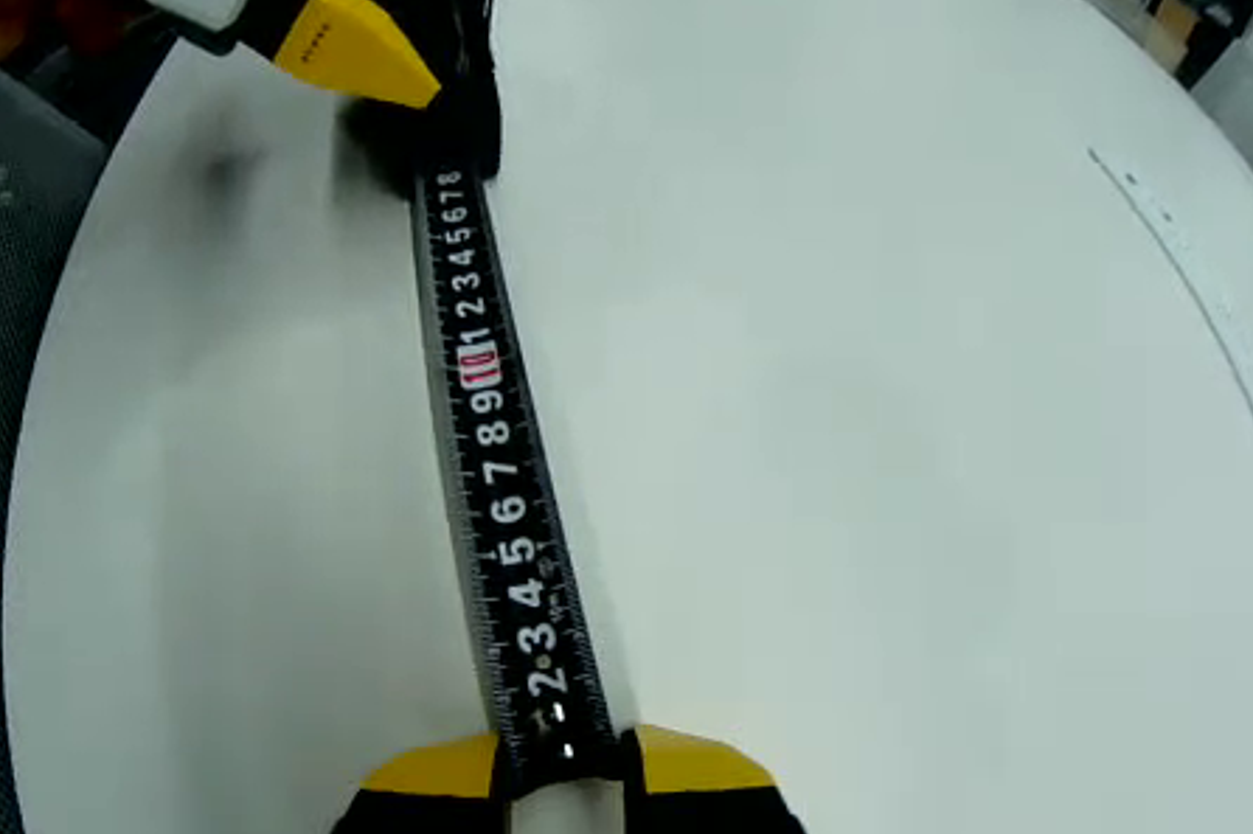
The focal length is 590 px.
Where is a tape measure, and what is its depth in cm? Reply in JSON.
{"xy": [535, 650], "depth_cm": 12.0}
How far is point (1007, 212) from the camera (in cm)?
19.6
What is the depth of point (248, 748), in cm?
12.5
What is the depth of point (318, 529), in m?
0.149
